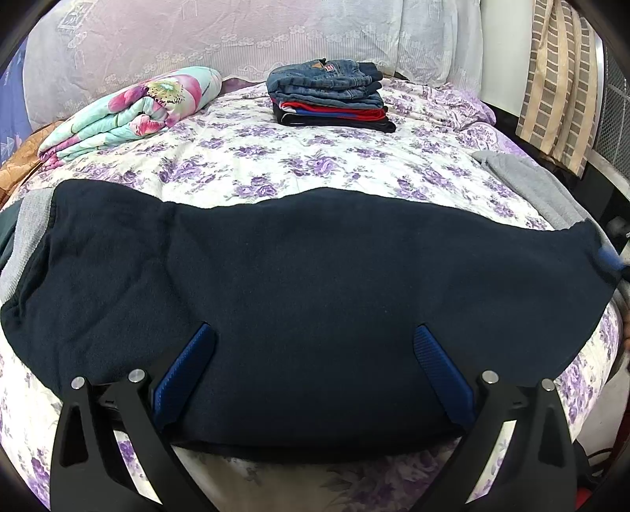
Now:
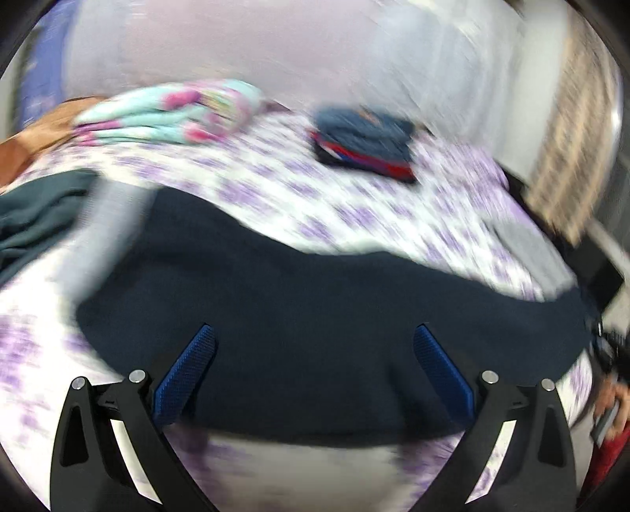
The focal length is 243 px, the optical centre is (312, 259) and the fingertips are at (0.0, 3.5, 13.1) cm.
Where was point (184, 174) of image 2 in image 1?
[129, 166]
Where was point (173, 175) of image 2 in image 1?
[118, 170]
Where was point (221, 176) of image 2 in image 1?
[166, 158]
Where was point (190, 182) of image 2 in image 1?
[133, 172]
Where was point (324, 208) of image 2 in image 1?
[277, 165]
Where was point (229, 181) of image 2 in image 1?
[174, 161]
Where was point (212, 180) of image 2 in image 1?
[156, 165]
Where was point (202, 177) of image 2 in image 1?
[147, 164]
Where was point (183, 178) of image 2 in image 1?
[127, 170]
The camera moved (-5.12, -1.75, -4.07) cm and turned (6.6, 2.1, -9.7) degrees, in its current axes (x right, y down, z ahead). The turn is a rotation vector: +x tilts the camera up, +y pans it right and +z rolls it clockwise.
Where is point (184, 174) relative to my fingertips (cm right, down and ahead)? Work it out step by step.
Match in image 1: (129, 166)
Lens distortion: too large to triangulate
Depth ≈ 27.0 cm
Right of the camera ≈ -16.7 cm
Down from the camera ≈ -11.0 cm
Offset = (right, down, depth) - fingertips = (-16.7, -11.0, 27.0) - (0.0, 3.5, 13.1) = (-16.7, -14.5, 13.9) cm
Between the fingers? no
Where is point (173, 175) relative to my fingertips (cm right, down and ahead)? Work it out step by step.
Match in image 1: (118, 170)
Lens distortion: too large to triangulate
Depth ≈ 26.5 cm
Right of the camera ≈ -18.1 cm
Down from the camera ≈ -10.8 cm
Offset = (right, down, depth) - fingertips = (-18.1, -10.8, 26.5) - (0.0, 3.5, 13.1) = (-18.1, -14.3, 13.4) cm
Between the fingers? no
